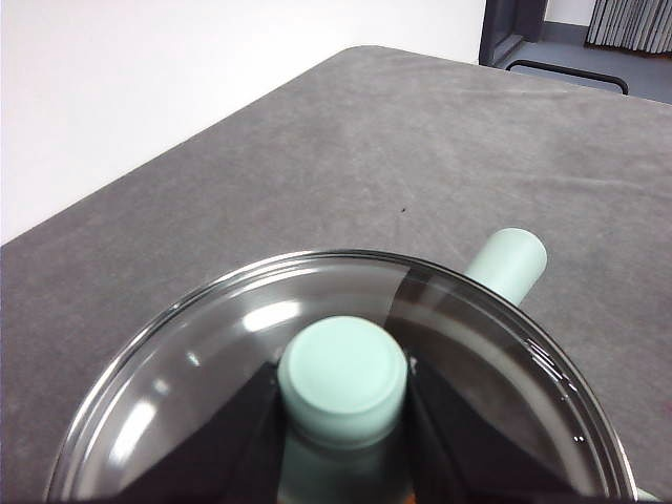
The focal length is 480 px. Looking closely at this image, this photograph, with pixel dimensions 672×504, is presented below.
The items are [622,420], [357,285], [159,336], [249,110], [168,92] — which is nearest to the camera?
[159,336]

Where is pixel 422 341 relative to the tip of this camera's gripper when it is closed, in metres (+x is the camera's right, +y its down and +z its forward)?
(0.030, 0.005, 0.064)

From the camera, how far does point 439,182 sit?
49.4 centimetres

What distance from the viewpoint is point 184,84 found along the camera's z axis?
544 millimetres

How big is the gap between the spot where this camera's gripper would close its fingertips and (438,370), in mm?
71

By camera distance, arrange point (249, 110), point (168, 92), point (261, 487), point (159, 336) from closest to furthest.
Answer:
point (261, 487) → point (159, 336) → point (168, 92) → point (249, 110)

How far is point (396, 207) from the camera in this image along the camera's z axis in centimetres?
46.5

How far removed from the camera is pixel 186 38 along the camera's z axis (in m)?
0.524

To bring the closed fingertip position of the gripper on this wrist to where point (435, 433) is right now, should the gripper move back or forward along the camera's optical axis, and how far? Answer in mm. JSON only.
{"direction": "back", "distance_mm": 37}

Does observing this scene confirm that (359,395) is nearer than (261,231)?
Yes

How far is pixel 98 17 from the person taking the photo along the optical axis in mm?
438

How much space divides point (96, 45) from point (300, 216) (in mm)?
248

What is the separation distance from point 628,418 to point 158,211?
42.2 centimetres

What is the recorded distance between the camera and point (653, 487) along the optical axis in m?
0.267

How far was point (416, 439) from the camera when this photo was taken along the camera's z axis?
10.3 cm

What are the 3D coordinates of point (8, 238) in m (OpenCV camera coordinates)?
(-0.310, -0.013, 0.443)

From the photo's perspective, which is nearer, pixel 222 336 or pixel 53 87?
pixel 222 336

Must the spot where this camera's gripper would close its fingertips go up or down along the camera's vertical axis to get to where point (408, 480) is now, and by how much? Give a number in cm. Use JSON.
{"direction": "down", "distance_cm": 2.5}

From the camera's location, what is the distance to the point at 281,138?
569mm

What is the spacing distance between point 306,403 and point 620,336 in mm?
318

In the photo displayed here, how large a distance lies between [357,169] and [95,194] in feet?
0.896

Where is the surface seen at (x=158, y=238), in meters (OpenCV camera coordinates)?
(-0.170, -0.013, 0.437)

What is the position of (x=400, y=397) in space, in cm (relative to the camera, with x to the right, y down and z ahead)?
(1.3, 3.3, 10.9)

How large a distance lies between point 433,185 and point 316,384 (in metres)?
0.408

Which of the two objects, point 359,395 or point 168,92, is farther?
point 168,92

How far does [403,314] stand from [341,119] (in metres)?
0.455

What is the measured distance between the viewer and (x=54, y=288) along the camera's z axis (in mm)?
395
